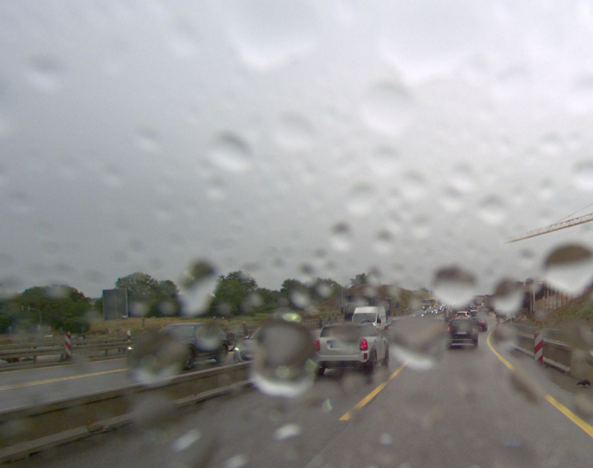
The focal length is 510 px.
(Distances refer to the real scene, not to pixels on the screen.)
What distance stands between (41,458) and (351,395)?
8021 mm

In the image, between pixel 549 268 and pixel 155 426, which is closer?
pixel 155 426

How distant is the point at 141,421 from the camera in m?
9.04

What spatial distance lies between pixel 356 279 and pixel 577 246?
7.17 meters

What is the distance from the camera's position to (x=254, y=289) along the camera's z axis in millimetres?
19176

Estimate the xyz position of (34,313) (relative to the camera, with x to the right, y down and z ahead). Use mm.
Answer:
(-10350, 3549, 25295)

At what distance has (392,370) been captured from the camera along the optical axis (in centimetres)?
1367

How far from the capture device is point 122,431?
27.9 ft

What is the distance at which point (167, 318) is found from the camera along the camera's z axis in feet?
63.5

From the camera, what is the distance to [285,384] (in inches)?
554

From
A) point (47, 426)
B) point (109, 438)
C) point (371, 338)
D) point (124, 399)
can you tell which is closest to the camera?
point (47, 426)

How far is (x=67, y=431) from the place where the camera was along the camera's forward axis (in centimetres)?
764

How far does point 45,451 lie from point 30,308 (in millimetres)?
19559

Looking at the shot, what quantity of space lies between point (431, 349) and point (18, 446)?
2081cm

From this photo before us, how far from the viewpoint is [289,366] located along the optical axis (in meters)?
16.1

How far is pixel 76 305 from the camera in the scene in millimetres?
25929

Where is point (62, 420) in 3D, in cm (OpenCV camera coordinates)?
(-294, 249, 762)

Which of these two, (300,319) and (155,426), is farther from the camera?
(300,319)

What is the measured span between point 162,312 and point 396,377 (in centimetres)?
899

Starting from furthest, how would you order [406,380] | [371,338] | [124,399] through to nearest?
[371,338] → [406,380] → [124,399]

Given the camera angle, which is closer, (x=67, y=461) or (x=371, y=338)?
(x=67, y=461)

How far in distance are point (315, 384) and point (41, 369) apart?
13.2 m

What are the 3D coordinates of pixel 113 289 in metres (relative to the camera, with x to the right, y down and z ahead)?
(-8.82, 3.07, 30.06)
